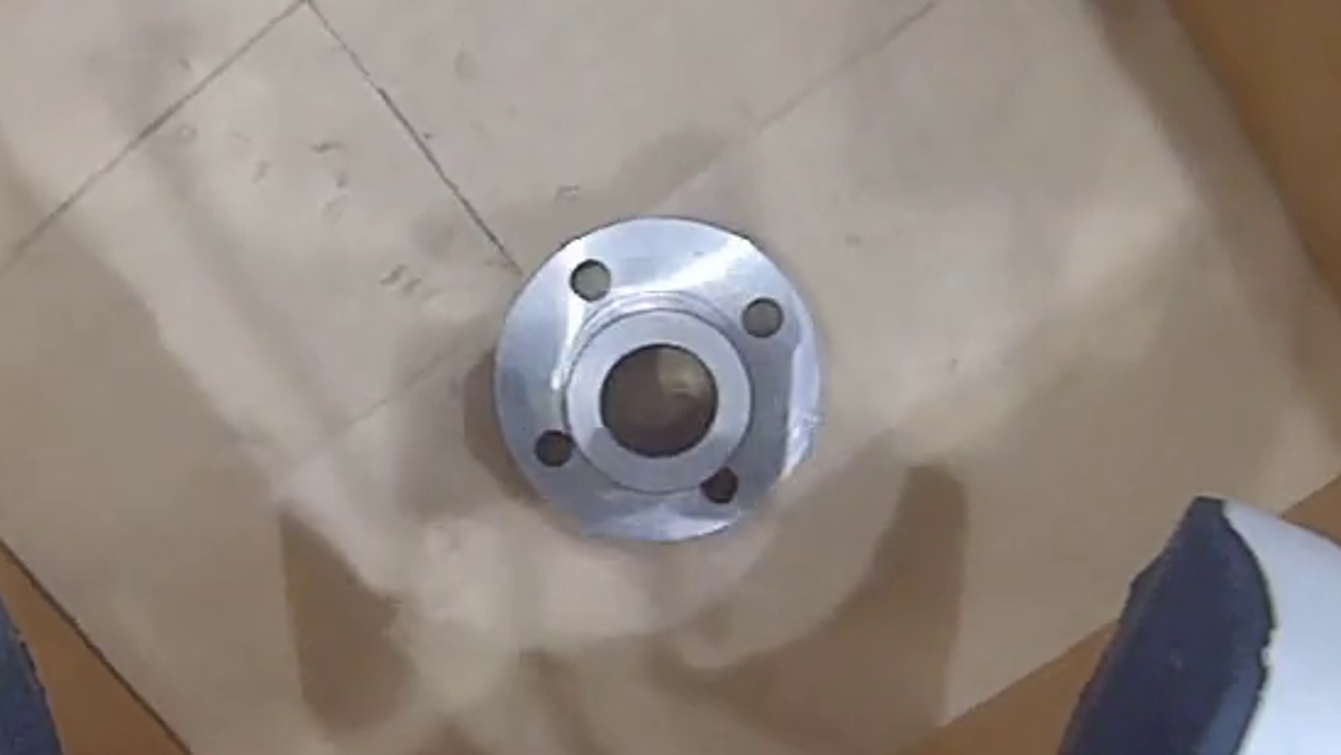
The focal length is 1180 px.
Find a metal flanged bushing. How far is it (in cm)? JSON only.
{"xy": [658, 353], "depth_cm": 19.0}
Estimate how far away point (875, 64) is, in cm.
18.9
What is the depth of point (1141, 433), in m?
0.207
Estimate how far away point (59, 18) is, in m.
0.192
